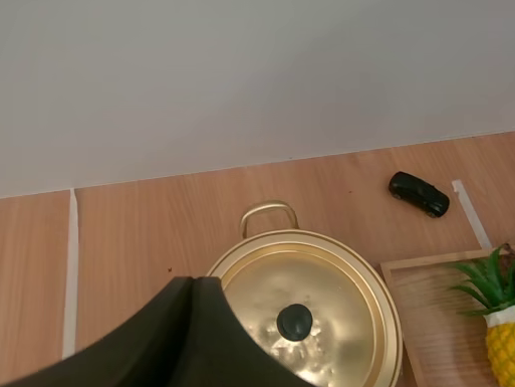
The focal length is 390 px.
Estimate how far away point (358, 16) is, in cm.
30.5
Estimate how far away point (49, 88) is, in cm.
32.6
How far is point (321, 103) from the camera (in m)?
0.396
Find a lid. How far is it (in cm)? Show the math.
Location: (305, 296)
Edges: (243, 236), (395, 383)
Apparent size = sqrt((395 - 243)^2 + (383 - 236)^2) = 211 px
Real size: about 16.8 cm
Distance from the camera = focal length * real size / apparent size = 390 * 16.8 / 211 = 31.1 cm
